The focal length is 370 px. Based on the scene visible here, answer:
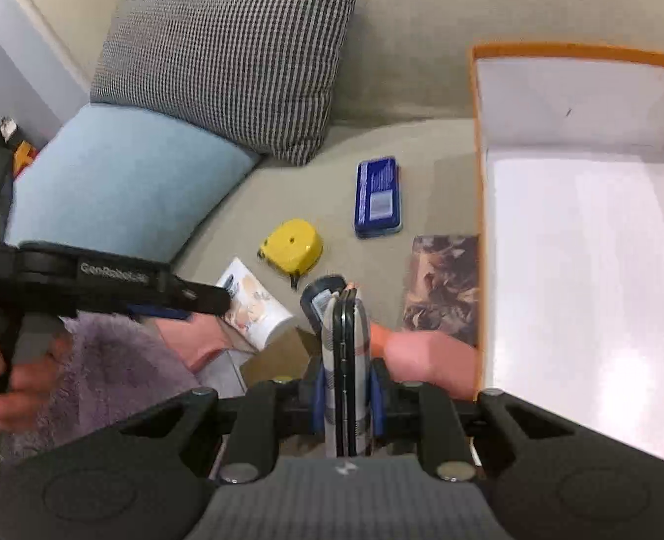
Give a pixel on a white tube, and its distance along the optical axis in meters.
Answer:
[257,309], 0.290 meters

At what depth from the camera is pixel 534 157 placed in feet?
0.949

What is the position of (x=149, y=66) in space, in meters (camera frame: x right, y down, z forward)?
(-0.271, -0.297, 0.427)

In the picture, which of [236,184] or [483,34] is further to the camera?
[236,184]

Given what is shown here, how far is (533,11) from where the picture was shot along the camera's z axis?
26.5cm

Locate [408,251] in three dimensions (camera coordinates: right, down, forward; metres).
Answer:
(0.063, -0.015, 0.297)

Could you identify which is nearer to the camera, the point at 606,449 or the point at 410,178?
the point at 606,449

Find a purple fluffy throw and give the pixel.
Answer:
[119, 356]

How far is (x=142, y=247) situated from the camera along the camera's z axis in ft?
1.195

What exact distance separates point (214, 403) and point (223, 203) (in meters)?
0.382

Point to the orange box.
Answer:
[577, 90]

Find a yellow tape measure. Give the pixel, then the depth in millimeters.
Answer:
(292, 245), 322 millimeters

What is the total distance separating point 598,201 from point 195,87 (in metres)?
0.472

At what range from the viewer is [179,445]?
0.062m

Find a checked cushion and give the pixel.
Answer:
[237, 55]

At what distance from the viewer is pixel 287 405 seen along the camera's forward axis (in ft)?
0.300

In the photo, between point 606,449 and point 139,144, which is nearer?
point 606,449

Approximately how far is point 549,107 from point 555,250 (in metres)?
0.132

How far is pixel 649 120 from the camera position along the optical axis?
21.6cm

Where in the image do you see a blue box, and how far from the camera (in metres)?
[377, 196], 0.318 metres

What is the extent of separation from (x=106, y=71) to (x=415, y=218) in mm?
564

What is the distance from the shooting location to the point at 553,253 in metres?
0.237

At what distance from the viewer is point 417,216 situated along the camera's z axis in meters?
0.312
